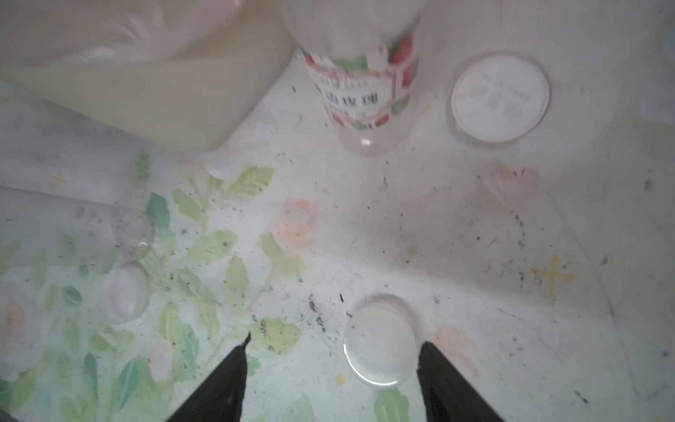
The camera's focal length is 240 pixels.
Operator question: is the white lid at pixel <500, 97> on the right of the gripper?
yes
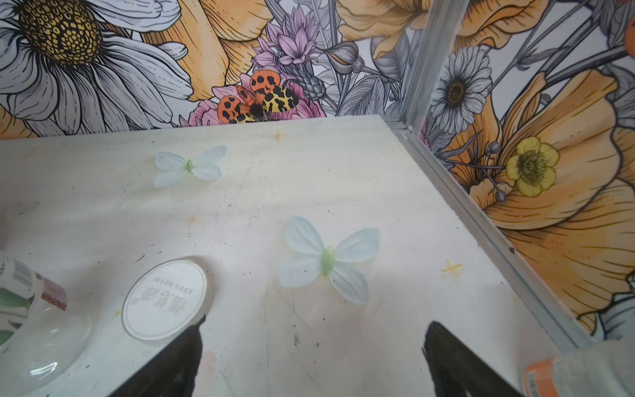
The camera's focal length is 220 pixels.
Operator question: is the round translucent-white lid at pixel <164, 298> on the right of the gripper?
no
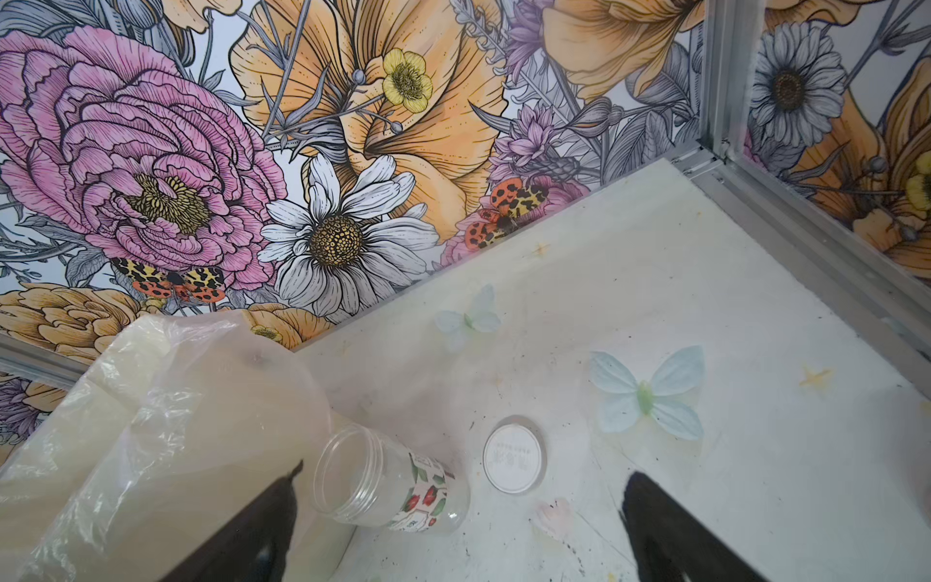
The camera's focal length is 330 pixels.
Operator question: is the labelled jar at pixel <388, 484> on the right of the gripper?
no
